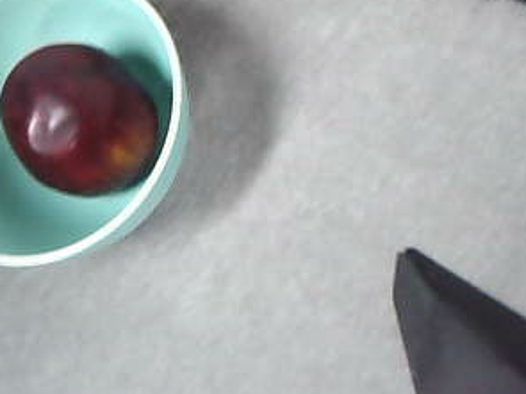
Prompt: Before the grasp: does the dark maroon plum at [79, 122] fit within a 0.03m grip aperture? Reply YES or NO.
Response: NO

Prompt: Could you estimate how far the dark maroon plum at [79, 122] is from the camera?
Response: Around 12in.

